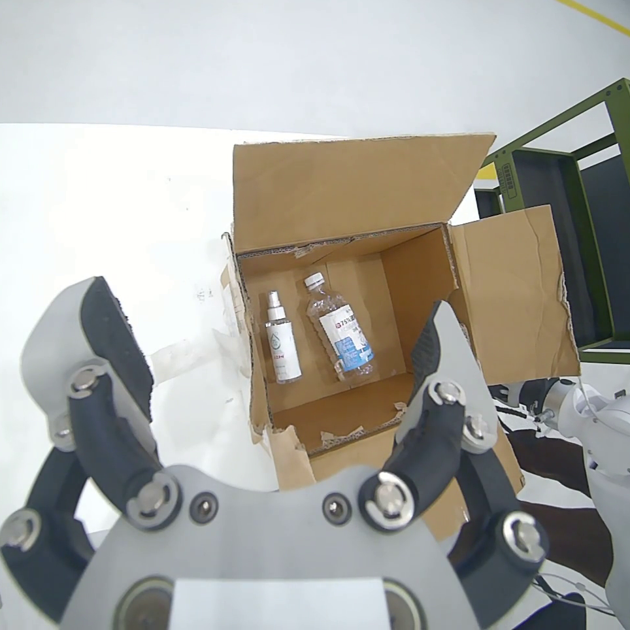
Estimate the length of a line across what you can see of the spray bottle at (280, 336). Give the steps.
True size ≈ 14.0 cm
Endpoints: (271, 291), (290, 382)
Size in pixels = √((290 − 271)² + (382 − 291)²) = 93 px
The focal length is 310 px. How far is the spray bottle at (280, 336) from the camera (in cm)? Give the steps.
Distance = focal length × true size / size in pixels = 310 × 14.0 / 93 = 46.7 cm
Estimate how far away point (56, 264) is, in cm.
43.8
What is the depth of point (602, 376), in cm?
161.6
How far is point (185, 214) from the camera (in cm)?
49.7
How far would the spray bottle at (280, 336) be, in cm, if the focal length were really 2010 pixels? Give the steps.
Distance = focal length × true size / size in pixels = 2010 × 14.0 / 93 = 302.6 cm
